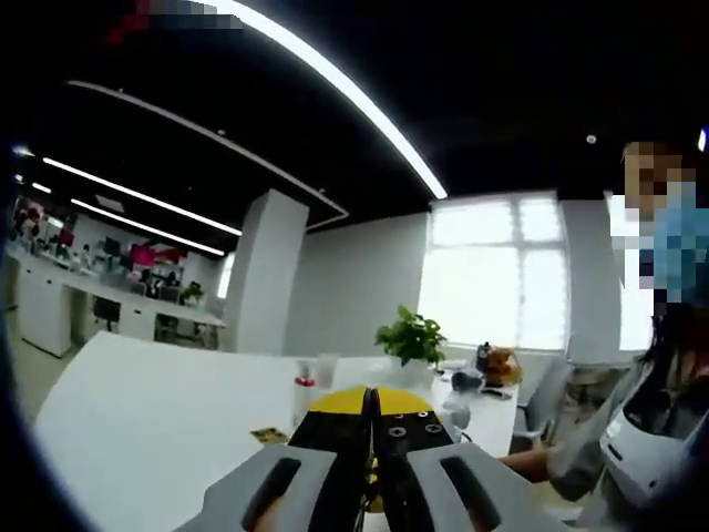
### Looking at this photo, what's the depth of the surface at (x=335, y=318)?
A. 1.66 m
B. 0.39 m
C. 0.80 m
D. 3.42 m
D

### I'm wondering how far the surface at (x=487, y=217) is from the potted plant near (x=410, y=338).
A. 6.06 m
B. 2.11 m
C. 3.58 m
B

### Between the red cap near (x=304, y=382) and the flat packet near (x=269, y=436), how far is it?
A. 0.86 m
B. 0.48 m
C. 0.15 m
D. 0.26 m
C

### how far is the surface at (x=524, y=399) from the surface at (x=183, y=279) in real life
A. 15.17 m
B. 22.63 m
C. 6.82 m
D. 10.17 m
C

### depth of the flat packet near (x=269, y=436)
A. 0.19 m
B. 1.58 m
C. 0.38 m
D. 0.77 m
C

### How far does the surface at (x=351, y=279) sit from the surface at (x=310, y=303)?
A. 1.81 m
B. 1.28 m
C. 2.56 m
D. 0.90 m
D

